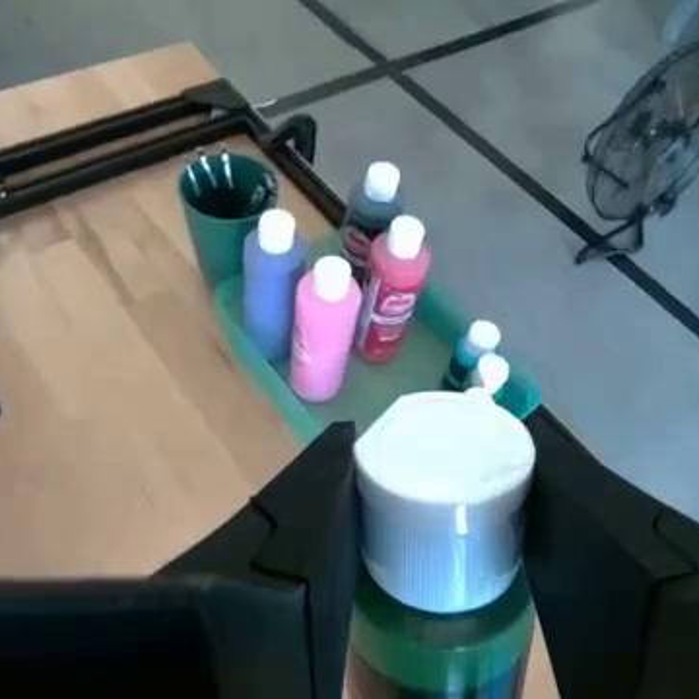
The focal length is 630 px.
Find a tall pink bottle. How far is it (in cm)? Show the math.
Pixel: (329, 292)
Opposite edges: (295, 326), (353, 331)
Size in the image = √((353 − 295)² + (331 − 326)²) = 58 px
Actual size ≈ 4.5 cm
Depth = focal length × actual size ÷ size in the image = 630 × 4.5 ÷ 58 = 48.9 cm
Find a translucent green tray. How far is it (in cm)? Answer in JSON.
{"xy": [375, 385], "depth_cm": 60.5}
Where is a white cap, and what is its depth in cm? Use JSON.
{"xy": [383, 173], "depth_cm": 52.8}
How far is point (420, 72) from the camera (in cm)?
238.1
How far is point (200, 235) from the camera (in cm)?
55.3
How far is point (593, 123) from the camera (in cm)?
238.2
